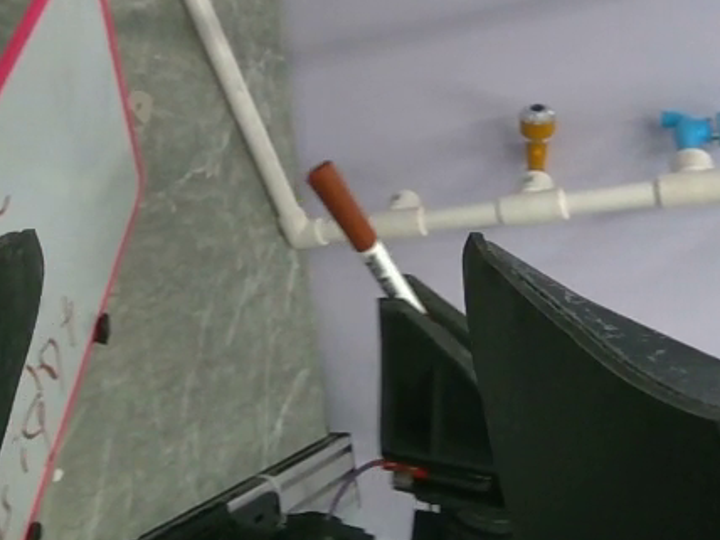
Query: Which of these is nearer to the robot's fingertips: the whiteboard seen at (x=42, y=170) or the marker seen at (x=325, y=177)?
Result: Comparing distances from the fingertips to the whiteboard and to the marker seen at (x=325, y=177), the shorter one belongs to the marker.
